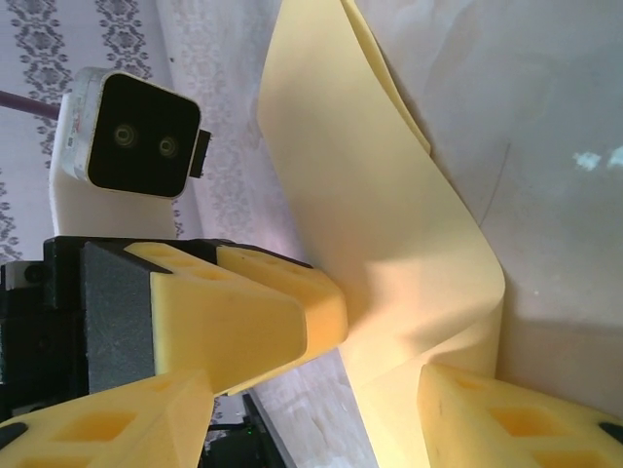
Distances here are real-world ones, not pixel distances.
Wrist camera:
The estimated distance from the spot at (450, 139) to the spot at (23, 180) is 755 mm.
Between the spot at (489, 368) and the spot at (446, 430), the distance is 20 mm.
Of the spot at (411, 314) and the spot at (489, 368), the one nearer the lens is the spot at (489, 368).
In this image, the depth of the spot at (446, 430) is roughly 76 mm.
The nearer to the camera, of the spot at (23, 180) and the spot at (91, 70), is the spot at (91, 70).
Relative to the camera, the spot at (450, 139) sits at a depth of 86 mm.
Straight-line distance, the spot at (411, 314) to the spot at (91, 70): 131 mm.
From the viewpoint of this photo, the spot at (10, 274) is 116 mm away.
